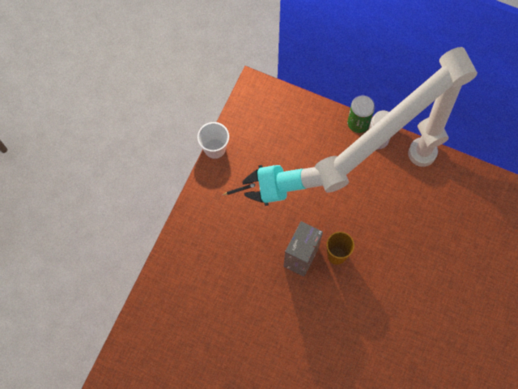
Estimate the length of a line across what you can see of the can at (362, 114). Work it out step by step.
Actual span ≈ 6.3 cm
Opposite edges: (349, 111), (371, 116)
Apparent span = √((371 − 349)² + (116 − 111)²) = 23 px
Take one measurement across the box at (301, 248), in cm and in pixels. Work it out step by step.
Actual span ≈ 7.3 cm
Opposite edges: (289, 242), (315, 255)
Apparent span = √((315 − 289)² + (255 − 242)²) = 29 px
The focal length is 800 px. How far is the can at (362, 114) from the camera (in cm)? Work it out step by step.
Depth = focal length × actual span ÷ apparent span = 800 × 6.3 ÷ 23 = 219.1 cm
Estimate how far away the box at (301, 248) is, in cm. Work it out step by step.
Depth = focal length × actual span ÷ apparent span = 800 × 7.3 ÷ 29 = 201.4 cm
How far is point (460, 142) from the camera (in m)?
2.903
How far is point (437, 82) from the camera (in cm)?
178.2
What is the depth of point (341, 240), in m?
2.161
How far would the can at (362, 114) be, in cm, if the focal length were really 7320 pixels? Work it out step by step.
Depth = focal length × actual span ÷ apparent span = 7320 × 6.3 ÷ 23 = 2005.0 cm
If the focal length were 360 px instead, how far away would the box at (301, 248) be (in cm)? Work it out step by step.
Depth = focal length × actual span ÷ apparent span = 360 × 7.3 ÷ 29 = 90.6 cm
